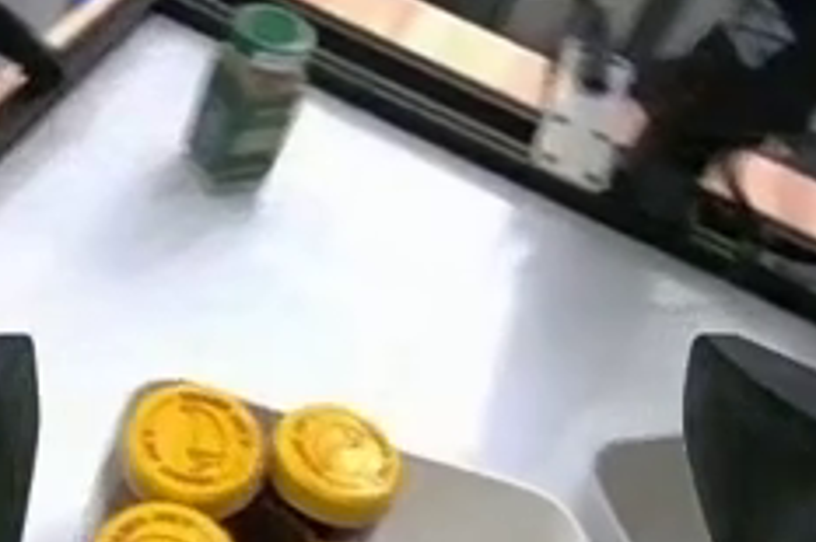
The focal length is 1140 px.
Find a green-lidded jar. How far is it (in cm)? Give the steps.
Position in the image: (250, 96)
Endpoints: (218, 188), (284, 7)
Size in pixels = sqrt((284 - 218)^2 + (188 - 7)^2) = 193 px
True size: about 11.4 cm
Distance = focal length * true size / size in pixels = 1140 * 11.4 / 193 = 67.3 cm
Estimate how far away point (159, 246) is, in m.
0.63
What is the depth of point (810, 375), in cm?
9.6
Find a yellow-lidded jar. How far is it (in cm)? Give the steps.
Position in the image: (197, 466)
Endpoints: (123, 434), (263, 462)
Size in pixels = sqrt((263 - 123)^2 + (462 - 434)^2) = 143 px
True size: about 5.0 cm
Distance = focal length * true size / size in pixels = 1140 * 5.0 / 143 = 39.9 cm
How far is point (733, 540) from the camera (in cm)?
9.7
